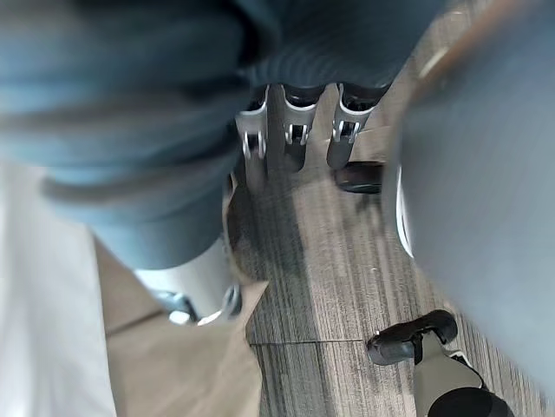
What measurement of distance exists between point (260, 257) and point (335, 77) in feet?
1.977

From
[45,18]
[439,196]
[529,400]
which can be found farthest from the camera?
[529,400]

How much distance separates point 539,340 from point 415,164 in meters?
0.091

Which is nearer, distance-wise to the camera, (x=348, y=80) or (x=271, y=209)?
(x=348, y=80)

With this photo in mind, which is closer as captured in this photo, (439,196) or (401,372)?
(439,196)

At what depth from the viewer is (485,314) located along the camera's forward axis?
11.8 cm

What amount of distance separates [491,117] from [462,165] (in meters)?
0.022

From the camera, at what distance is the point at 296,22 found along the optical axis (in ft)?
0.174

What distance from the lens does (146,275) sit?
0.086 meters

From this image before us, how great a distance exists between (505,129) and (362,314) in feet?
1.915

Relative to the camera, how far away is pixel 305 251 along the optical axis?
0.629 m

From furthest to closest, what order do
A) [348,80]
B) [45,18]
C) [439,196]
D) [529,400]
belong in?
[529,400]
[439,196]
[348,80]
[45,18]

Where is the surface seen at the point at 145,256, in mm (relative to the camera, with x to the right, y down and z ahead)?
(-37, 11, 77)

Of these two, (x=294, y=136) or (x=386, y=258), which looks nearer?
(x=294, y=136)

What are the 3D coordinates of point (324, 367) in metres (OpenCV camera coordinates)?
(0.131, 0.356, 0.630)

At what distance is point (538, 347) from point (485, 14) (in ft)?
0.437

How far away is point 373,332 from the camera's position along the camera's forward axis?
59.9cm

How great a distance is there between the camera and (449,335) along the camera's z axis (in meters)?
0.547

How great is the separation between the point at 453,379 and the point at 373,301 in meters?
0.258

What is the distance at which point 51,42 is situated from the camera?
0.035 meters

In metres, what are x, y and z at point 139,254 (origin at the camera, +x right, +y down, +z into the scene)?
(-0.038, 0.010, 0.076)

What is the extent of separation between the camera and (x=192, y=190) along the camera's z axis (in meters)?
0.061

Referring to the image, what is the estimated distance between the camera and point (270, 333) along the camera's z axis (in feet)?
2.172
